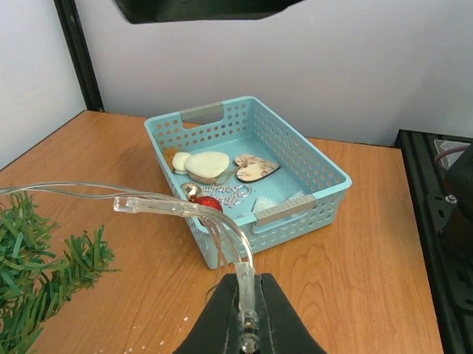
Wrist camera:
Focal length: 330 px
[request] What is the position of the wooden heart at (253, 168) in cm, measured from the camera along the axes x right, y up, z backward?
[reply] (1.6, 1.0, -57.1)
